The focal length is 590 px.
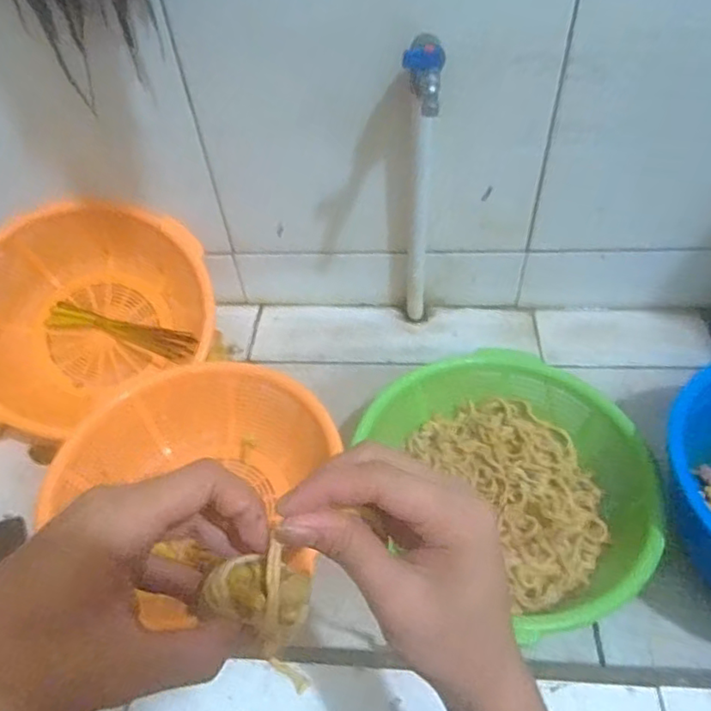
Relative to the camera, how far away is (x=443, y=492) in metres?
0.24

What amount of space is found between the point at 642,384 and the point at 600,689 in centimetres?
41.9

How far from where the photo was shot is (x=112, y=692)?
0.667ft

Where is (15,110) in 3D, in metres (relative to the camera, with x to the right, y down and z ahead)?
(-0.373, -0.269, 0.651)

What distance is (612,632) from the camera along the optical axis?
56.2 centimetres

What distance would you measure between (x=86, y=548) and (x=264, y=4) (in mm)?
556

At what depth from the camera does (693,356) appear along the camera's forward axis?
0.77 meters

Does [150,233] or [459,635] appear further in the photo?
[150,233]

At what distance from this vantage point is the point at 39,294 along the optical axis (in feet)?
2.55

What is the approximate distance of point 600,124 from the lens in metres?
0.65

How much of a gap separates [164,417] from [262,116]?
1.202 feet

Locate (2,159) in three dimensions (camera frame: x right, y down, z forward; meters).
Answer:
(-0.497, -0.276, 0.834)

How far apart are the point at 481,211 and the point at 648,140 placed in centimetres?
19.8

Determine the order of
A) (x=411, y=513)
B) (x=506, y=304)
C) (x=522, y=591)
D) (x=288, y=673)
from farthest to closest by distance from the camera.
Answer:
1. (x=506, y=304)
2. (x=522, y=591)
3. (x=288, y=673)
4. (x=411, y=513)

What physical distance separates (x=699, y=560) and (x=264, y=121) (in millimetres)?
645

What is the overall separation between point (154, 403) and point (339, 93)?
0.41 meters

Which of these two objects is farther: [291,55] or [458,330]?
[458,330]

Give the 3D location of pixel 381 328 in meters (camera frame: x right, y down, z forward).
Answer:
(0.037, -0.039, 0.848)

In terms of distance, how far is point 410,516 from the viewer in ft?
0.77

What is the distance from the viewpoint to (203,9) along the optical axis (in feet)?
1.90

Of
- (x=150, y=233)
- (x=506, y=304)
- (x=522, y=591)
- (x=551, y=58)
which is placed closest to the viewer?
(x=522, y=591)

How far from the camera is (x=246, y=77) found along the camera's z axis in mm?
643

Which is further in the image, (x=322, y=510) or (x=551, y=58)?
(x=551, y=58)
